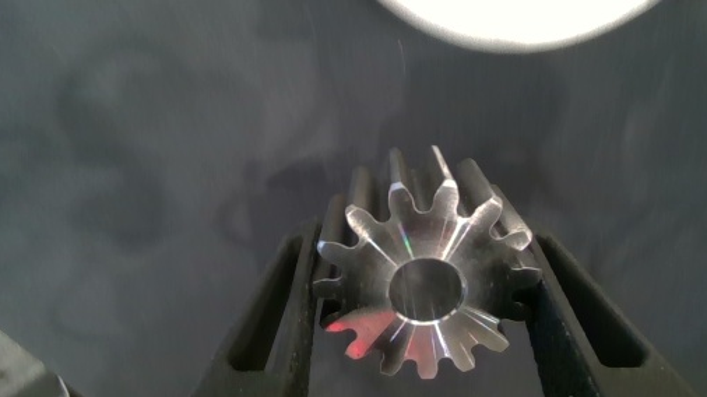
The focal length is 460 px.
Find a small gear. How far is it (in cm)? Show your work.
Position in the image: (436, 266)
Edges: (356, 358), (498, 191)
Apparent span = √((498 − 356)² + (358 − 191)²) = 219 px
Actual span ≈ 4.9 cm
Distance = focal length × actual span / apparent span = 460 × 4.9 / 219 = 10.3 cm
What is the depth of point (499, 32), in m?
0.145
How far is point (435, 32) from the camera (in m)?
0.146
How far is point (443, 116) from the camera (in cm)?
15.9
